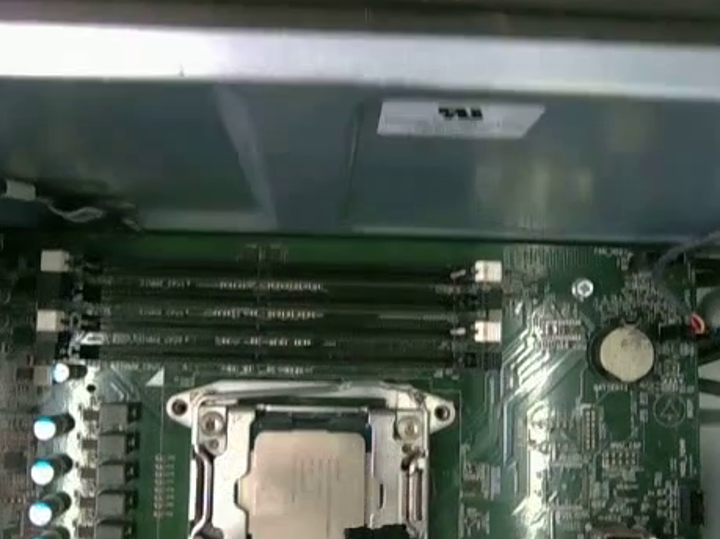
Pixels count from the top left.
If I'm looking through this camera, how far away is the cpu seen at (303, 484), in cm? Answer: 21.3 cm
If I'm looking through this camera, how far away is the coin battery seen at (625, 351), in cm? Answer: 22.3 cm
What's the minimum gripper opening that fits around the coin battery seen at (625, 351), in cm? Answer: 2.1 cm
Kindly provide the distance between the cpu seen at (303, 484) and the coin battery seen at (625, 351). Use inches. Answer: 4.9 in
